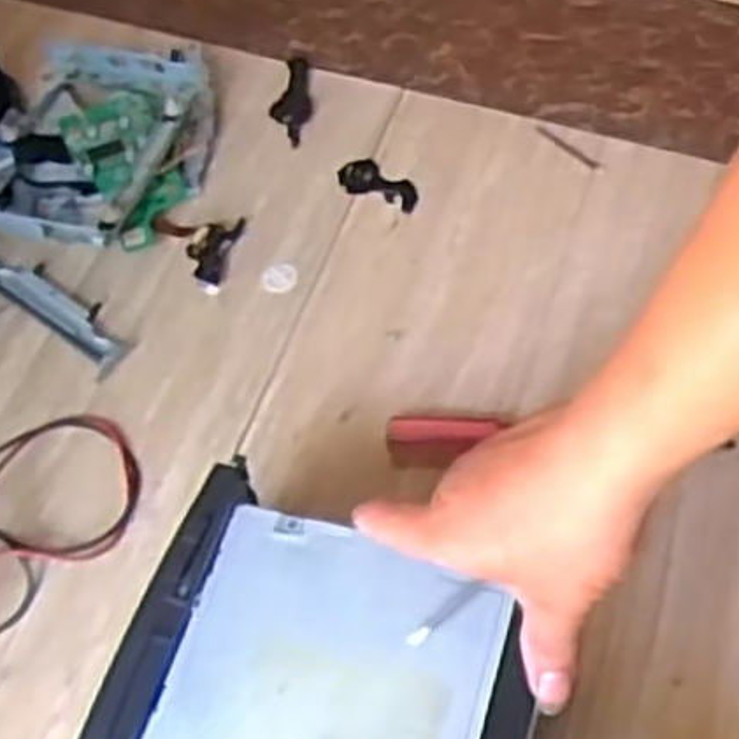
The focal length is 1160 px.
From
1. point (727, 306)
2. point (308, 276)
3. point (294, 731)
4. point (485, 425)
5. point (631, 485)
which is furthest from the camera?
point (308, 276)

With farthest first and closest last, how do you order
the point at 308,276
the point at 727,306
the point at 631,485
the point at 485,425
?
the point at 308,276 → the point at 485,425 → the point at 631,485 → the point at 727,306

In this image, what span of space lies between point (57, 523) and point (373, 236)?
0.829 feet

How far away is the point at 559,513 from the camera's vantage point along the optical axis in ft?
1.392

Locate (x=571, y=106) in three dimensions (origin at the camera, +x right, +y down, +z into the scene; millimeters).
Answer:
(140, -183, 785)

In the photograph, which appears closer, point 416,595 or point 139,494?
point 416,595

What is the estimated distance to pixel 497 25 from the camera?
2.704 ft

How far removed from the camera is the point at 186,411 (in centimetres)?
71.0

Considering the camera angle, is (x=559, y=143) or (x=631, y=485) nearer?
(x=631, y=485)

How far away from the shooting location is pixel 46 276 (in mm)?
757

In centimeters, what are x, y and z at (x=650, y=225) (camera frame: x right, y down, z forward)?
(18.4, -9.4, 74.2)

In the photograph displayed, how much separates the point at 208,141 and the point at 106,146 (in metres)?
0.067

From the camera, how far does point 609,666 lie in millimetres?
611

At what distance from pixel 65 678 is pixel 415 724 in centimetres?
23.6

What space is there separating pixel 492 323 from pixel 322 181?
0.501 ft

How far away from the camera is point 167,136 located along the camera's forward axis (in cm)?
75.9

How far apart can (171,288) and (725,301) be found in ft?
1.552

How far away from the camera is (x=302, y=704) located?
50.3 centimetres

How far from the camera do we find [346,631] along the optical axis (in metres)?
0.512

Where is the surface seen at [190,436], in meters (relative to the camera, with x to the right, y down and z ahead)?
(-0.102, 0.037, 0.702)

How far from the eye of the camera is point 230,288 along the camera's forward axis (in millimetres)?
740

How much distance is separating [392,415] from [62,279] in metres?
0.230

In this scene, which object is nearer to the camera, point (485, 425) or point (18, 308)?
point (485, 425)
